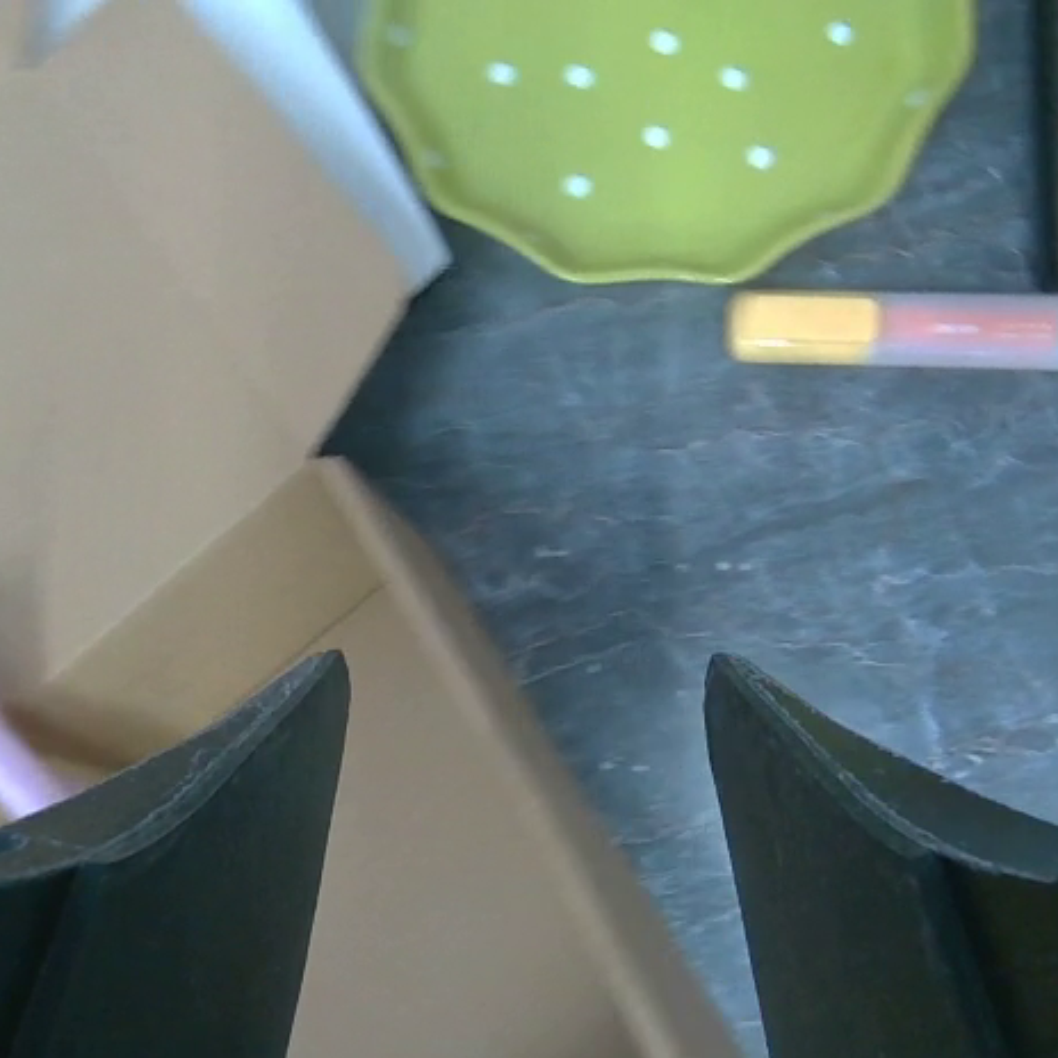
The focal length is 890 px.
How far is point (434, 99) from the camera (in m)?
0.297
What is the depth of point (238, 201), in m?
0.265
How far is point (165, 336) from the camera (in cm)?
26.6
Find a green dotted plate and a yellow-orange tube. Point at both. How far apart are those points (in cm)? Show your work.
Green dotted plate: pixel (666, 126), depth ~ 29.3 cm
Yellow-orange tube: pixel (922, 331), depth ~ 28.0 cm
Offset in the image plane ~ 10.6 cm
Depth offset = 29.3 - 28.0 = 1.3 cm
Distance = sqrt(offset in the image plane**2 + depth offset**2) = sqrt(10.6**2 + 1.3**2) = 10.7 cm
